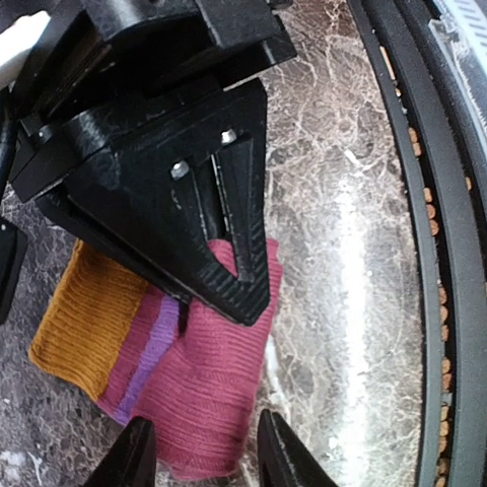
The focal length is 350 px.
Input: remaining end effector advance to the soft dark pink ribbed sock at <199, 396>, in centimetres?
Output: Around 1.5 cm forward.
